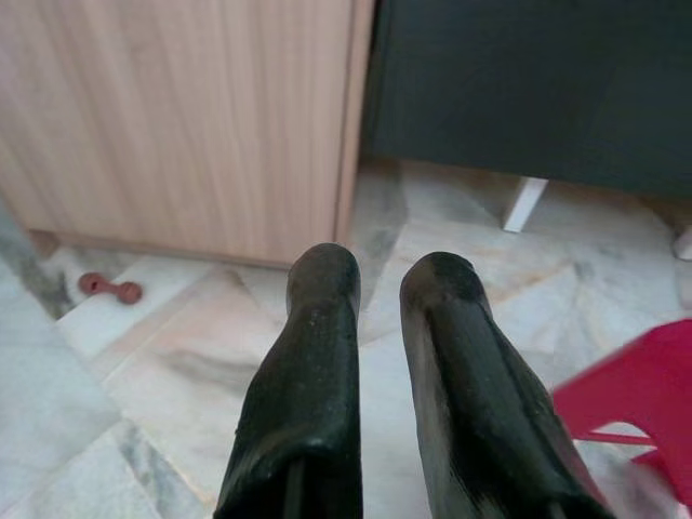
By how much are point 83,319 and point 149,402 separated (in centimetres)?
21.5

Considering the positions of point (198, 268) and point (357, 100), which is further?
point (198, 268)

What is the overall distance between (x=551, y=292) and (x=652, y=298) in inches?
8.82

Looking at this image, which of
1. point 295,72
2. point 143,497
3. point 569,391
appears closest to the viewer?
point 569,391

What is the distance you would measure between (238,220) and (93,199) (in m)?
0.239

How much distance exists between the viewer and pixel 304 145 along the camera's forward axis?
0.585 m

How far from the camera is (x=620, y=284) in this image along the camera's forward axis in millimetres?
946

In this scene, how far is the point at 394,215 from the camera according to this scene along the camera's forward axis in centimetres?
102.4

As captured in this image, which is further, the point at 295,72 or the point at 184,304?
the point at 184,304

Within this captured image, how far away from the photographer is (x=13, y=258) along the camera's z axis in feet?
2.772

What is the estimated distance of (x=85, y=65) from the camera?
52.9cm

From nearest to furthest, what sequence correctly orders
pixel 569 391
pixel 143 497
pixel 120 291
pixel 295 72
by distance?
pixel 569 391
pixel 295 72
pixel 143 497
pixel 120 291

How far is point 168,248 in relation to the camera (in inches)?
31.01

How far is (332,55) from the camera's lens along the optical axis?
490 mm

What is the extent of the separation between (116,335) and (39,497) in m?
0.253

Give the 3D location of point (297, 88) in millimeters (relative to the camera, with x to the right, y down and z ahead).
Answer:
(-61, -205, 524)

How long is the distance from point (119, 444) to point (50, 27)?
55.9cm

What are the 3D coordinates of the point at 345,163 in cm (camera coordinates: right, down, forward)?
(-0.5, -13.1, 60.4)

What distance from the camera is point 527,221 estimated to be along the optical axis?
41.64 inches

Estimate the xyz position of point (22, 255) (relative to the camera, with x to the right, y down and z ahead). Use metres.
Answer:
(-0.640, -0.006, 0.852)

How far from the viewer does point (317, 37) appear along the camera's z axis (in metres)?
0.476

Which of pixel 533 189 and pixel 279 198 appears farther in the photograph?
pixel 533 189

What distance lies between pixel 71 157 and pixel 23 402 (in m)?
0.384
